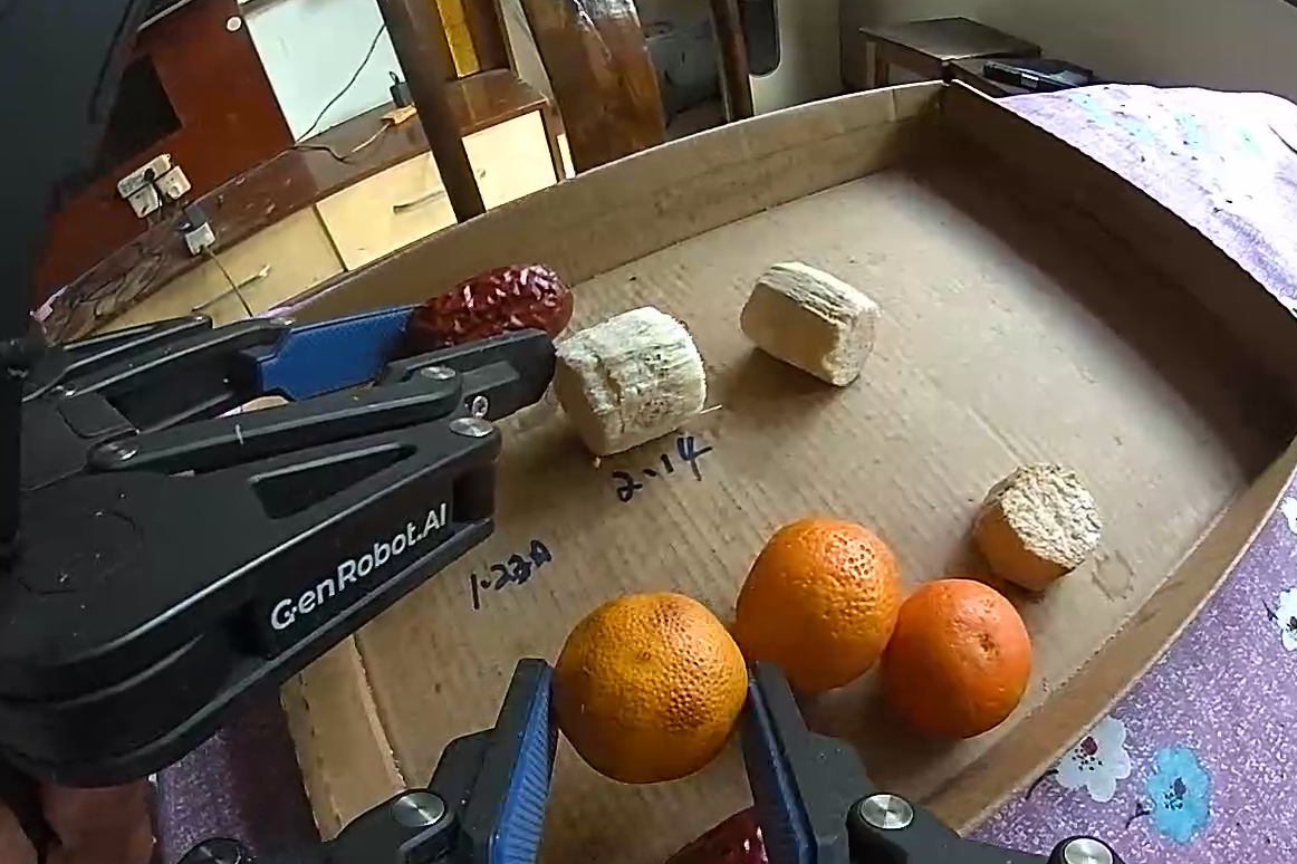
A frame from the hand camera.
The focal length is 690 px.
**Question:** For an observer way out past the red date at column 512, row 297 and the orange at column 649, row 680, facing the camera, which would be the background object, the red date or the orange at column 649, row 680?
**Answer:** the orange

**Question:** To make the orange at column 649, row 680 as far from the camera as the red date, which way would the orange at column 649, row 680 need to move, toward the camera or away from the camera?
**Answer:** away from the camera

**Question:** With y growing downward, would a filter keeping objects whose y is greater than the y of the red date keep the orange at column 649, row 680?
**Answer:** yes

**Question:** Pushing the tray at column 1057, row 317 rightward: does that bring it nearer the image centre?
**Answer:** no

**Question:** Discarding the one that sits higher in the picture, which of the orange at column 649, row 680 or the red date is kept?
**Answer:** the orange

